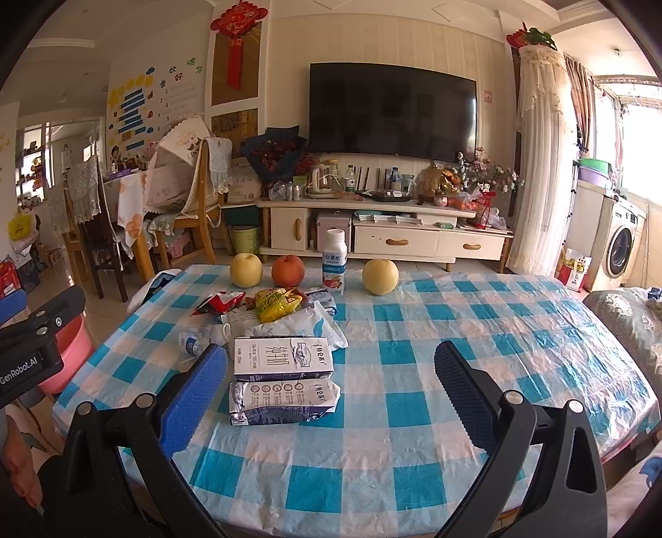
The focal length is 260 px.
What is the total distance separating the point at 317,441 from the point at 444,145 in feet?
6.174

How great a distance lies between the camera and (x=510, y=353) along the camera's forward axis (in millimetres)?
361

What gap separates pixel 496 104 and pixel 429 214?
1.150m

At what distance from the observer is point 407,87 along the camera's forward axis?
1.363 m

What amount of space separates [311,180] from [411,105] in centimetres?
89.8

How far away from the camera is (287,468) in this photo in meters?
0.216

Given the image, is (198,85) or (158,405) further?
(198,85)

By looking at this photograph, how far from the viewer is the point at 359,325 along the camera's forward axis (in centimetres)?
45.7

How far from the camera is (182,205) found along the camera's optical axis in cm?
143.8

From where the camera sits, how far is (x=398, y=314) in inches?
19.19

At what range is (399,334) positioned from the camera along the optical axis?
0.432 m

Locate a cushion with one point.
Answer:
[629,315]

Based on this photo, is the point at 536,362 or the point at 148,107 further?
the point at 148,107

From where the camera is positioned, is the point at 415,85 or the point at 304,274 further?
the point at 415,85

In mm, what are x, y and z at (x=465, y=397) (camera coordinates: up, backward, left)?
(-45, -76, -48)

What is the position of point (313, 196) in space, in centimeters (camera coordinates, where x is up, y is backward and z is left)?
(49.8, -159.3, 12.2)

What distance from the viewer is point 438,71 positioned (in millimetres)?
1273

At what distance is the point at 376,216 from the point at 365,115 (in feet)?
2.376
